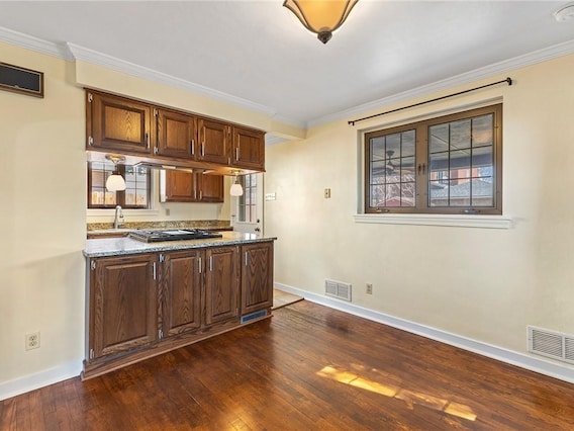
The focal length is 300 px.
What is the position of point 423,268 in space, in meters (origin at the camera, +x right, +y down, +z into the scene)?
(1.43, 0.55, 3.07)

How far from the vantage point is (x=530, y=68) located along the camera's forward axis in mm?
2370

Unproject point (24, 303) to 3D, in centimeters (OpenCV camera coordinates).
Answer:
(-191, 64, 227)

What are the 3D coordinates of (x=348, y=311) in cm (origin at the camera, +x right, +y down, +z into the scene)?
(78, 121, 377)

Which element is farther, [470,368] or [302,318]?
[302,318]

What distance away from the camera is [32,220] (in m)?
2.31

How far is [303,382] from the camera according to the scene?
224 centimetres

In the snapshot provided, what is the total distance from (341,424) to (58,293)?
2273 mm

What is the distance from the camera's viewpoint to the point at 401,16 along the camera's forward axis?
1.89m

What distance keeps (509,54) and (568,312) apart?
2.07 m

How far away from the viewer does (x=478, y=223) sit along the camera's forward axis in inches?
105

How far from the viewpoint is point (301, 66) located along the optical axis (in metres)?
2.59

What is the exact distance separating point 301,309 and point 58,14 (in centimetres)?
357

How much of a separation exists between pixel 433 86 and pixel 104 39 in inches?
113

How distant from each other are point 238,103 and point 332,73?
45.8 inches

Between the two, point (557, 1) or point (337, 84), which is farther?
point (337, 84)

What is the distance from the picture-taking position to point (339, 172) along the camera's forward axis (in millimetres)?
3881

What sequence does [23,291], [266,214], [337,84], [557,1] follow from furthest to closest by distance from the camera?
[266,214], [337,84], [23,291], [557,1]

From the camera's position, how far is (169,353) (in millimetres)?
2752

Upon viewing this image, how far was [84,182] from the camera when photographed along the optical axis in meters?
2.54

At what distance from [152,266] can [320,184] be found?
2.38m

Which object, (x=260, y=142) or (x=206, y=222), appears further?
(x=206, y=222)

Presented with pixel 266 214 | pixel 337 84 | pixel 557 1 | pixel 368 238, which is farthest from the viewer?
pixel 266 214
